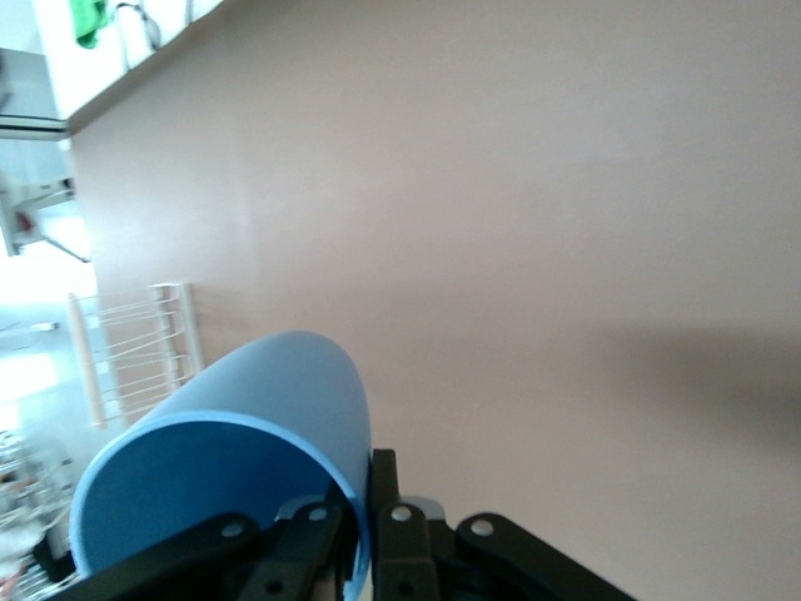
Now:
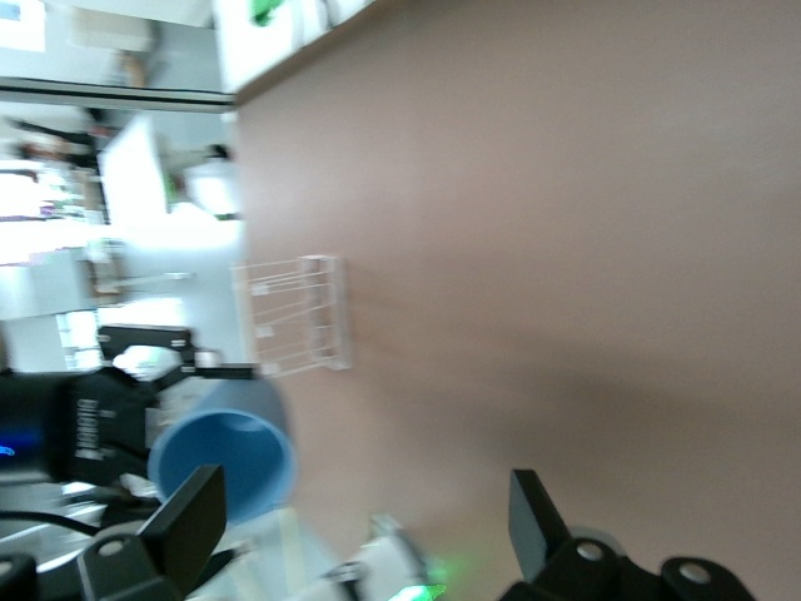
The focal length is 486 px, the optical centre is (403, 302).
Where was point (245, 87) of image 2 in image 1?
[76, 112]
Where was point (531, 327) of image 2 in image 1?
[359, 329]
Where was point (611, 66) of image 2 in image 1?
[392, 77]
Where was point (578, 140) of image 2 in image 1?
[375, 146]
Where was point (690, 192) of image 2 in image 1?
[465, 186]
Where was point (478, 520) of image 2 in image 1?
hidden
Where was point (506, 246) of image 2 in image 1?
[329, 253]
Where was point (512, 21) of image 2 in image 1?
[310, 39]
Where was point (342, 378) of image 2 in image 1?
hidden
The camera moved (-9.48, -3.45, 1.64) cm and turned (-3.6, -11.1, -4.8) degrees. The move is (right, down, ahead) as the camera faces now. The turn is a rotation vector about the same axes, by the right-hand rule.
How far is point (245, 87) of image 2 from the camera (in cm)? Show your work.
In image 1: (76, 112)
Lens distortion: small
Corrected for the turn = (76, 112) rotated by (3.6, 11.1, 4.8) degrees = (208, 75)
Parallax in x = 208 − 245 = -37 px
Pixels from centre = 208 − 403 = -195 px
Depth = (focal length × move right − pixels from centre × move ahead) / parallax = (486 × (-9.48) − (-195) × 1.64) / (-37) = (-4607.28 − (-319.8)) / (-37) = -4287.48 / (-37) = 115.9 cm
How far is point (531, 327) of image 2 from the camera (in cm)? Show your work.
In image 1: (359, 329)
Lens distortion: small
Corrected for the turn = (359, 329) rotated by (3.6, 11.1, 4.8) degrees = (453, 299)
Parallax in x = 453 − 531 = -78 px
Pixels from centre = 453 − 403 = 50 px
Depth = (focal length × move right − pixels from centre × move ahead) / parallax = (486 × (-9.48) − 50 × 1.64) / (-78) = (-4607.28 − 82) / (-78) = -4689.28 / (-78) = 60.1 cm
